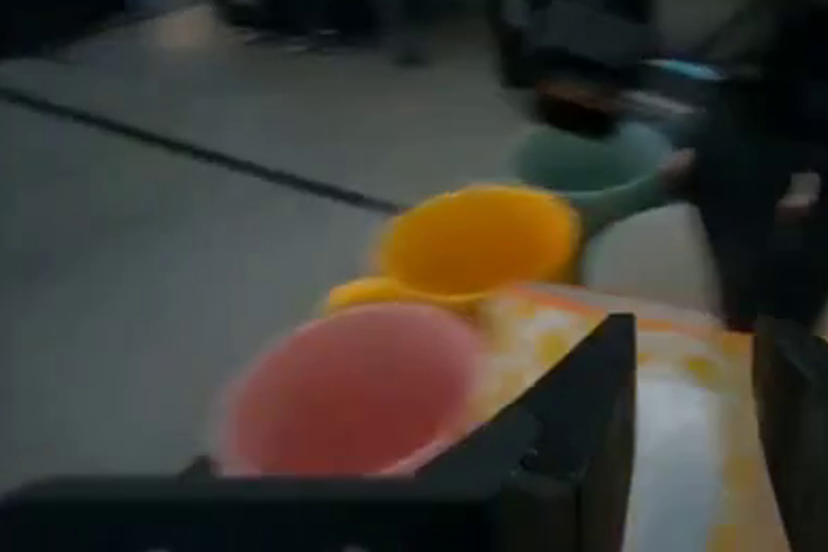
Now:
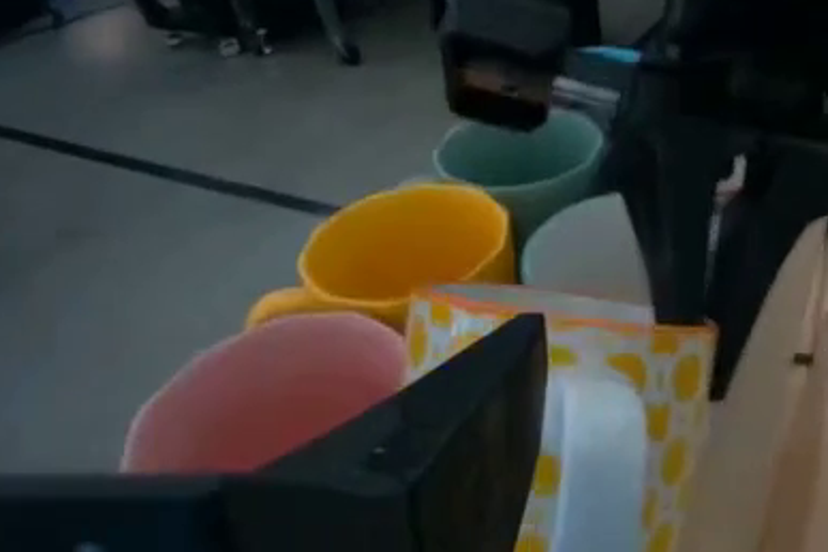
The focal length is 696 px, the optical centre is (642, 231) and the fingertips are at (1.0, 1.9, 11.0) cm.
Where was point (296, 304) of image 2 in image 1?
[373, 294]
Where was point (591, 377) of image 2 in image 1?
[667, 378]
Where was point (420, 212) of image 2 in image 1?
[493, 213]
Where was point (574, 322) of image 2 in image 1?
[650, 323]
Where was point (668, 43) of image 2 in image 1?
[751, 66]
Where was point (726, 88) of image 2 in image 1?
[799, 106]
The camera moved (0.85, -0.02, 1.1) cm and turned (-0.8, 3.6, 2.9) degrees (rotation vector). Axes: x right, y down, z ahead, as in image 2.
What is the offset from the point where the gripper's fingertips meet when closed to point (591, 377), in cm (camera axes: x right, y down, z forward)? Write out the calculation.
In image 1: (667, 378)
Lens distortion: small
Corrected for the turn = (667, 378) rotated by (0.8, -3.6, -2.9) degrees = (630, 367)
Shift in x = 630 - 591 = 39 px
Pixels from centre = 630 - 642 = -12 px
Depth = (focal length × move right - pixels from centre × move ahead) / shift = (696 × 0.85 - (-12) × 1.1) / 39 = (591.6 - (-13.2)) / 39 = 604.8 / 39 = 15.5 cm
Right of the camera = (x - centre x) × depth / focal length = (591 - 642) × 15.5 / 696 = -1.1 cm
Down from the camera = (y - centre y) × depth / focal length = (377 - 231) × 15.5 / 696 = 3.3 cm
Offset = (right, down, depth) - fingertips = (-1.1, 3.3, 15.5) - (1.0, 1.9, 11.0) = (-2.1, 1.4, 4.5) cm
Between the fingers? no
